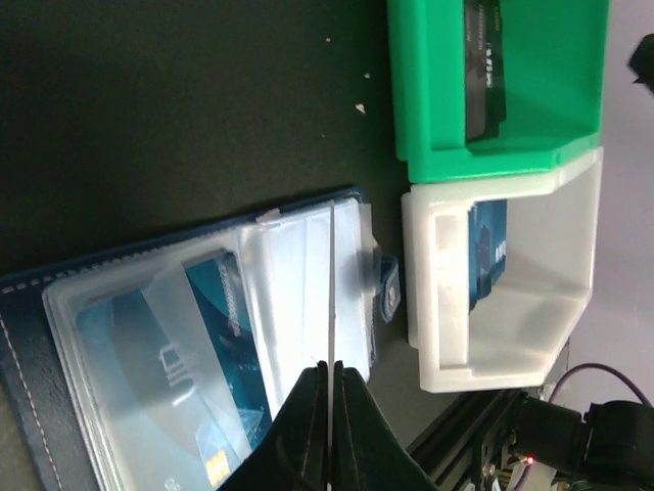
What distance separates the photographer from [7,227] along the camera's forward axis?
10.3 cm

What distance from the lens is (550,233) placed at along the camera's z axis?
0.318m

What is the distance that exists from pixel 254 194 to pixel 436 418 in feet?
0.802

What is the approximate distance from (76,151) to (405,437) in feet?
0.868

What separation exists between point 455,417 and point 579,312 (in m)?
0.133

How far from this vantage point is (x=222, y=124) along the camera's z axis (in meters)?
0.147

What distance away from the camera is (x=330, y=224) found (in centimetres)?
18.0

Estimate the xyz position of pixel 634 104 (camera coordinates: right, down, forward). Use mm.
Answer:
(443, -208, 574)

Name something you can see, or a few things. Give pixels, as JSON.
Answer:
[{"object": "thin sheet", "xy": [332, 286]}]

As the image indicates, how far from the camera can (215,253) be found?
138 mm

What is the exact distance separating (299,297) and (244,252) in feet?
0.115

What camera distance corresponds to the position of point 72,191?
0.113m

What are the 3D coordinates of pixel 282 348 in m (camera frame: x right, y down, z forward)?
(-0.019, 0.041, 0.165)

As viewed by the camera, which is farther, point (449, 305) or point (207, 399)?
point (449, 305)

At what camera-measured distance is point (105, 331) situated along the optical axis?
11.2cm

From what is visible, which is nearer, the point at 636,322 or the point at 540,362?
the point at 540,362

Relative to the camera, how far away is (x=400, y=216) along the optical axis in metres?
0.243

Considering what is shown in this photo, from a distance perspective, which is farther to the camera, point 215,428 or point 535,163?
point 535,163
